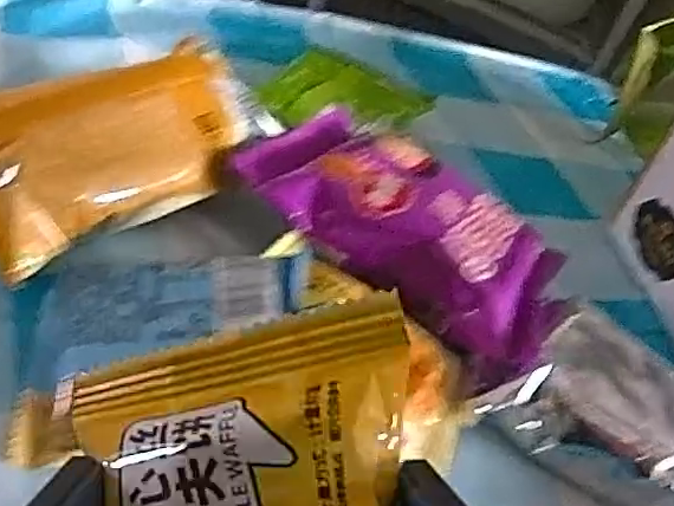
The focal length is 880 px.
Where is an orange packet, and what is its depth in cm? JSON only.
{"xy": [85, 162], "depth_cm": 26.9}
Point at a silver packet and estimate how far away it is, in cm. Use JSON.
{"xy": [594, 410], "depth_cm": 26.7}
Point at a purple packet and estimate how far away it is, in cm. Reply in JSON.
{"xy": [404, 233], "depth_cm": 28.1}
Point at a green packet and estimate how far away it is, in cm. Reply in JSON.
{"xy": [345, 85], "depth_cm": 41.4}
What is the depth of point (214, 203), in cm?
32.0
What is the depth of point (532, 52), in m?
0.719
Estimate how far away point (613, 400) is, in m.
0.272
